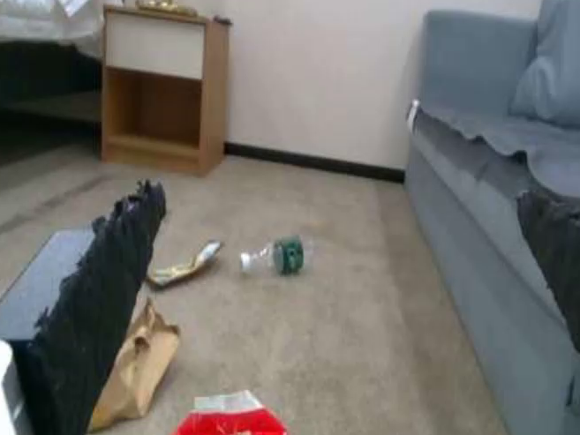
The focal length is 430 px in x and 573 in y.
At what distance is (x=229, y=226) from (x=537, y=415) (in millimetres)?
891

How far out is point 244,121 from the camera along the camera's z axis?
1987 mm

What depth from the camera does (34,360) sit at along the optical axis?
64mm

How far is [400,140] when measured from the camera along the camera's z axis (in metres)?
1.923

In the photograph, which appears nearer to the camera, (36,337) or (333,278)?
(36,337)

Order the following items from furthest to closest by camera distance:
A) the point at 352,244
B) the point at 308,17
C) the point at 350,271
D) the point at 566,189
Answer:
the point at 308,17, the point at 352,244, the point at 350,271, the point at 566,189

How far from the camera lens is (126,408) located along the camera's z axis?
1.970 feet

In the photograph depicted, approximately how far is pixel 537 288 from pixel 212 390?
1.582ft

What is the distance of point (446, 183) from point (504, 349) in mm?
485

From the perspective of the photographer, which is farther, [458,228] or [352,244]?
[352,244]

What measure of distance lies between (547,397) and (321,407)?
314 millimetres

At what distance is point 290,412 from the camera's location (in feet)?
2.164

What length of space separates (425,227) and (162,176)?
0.949 m

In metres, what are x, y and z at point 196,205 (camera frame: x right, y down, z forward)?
(-0.299, -0.030, 1.390)

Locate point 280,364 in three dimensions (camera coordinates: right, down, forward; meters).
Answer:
(-0.016, 0.192, 0.754)

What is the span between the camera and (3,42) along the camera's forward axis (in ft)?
4.093

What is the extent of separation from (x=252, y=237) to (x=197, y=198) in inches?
12.36

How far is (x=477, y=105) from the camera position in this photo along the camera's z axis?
169.6 cm

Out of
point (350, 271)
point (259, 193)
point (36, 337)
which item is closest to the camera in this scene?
point (36, 337)

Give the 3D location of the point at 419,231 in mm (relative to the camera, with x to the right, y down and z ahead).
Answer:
(434, 35, 1423)

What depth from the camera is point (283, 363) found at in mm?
755

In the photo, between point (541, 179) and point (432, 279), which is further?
point (432, 279)

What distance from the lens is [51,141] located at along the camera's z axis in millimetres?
1854
